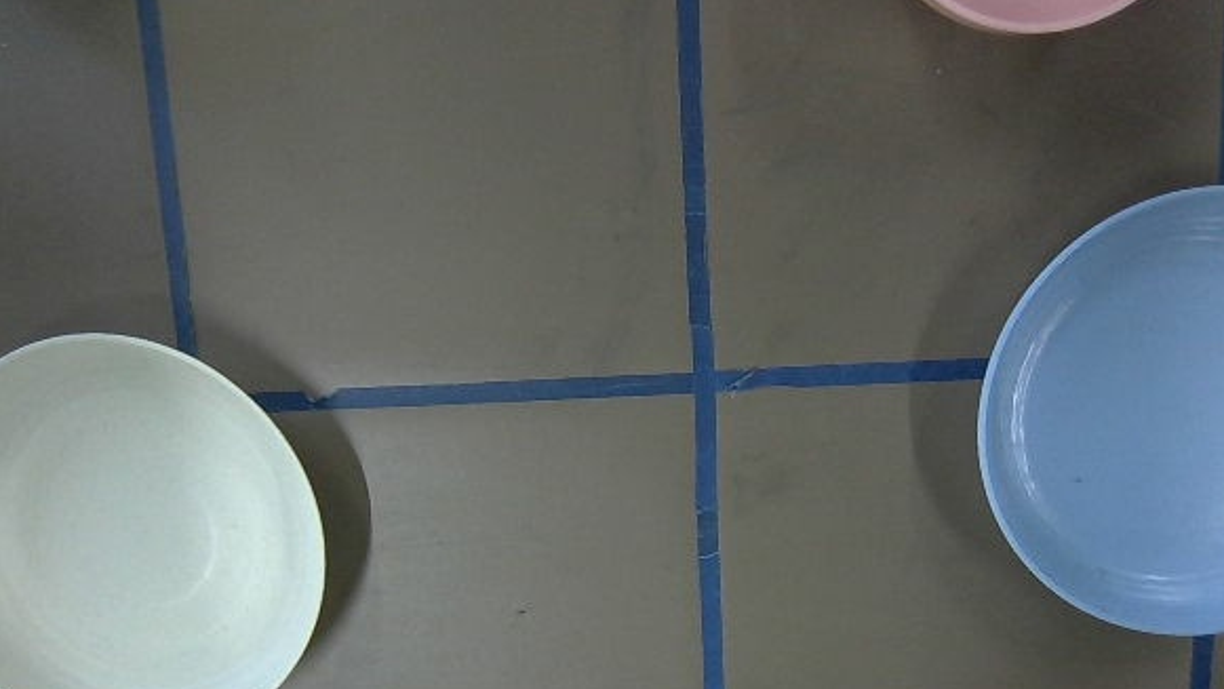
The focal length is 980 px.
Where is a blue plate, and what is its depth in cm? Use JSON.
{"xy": [1144, 418], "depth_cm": 45.4}
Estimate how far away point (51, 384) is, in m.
0.458
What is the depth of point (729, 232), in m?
0.451
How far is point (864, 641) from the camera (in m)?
0.484
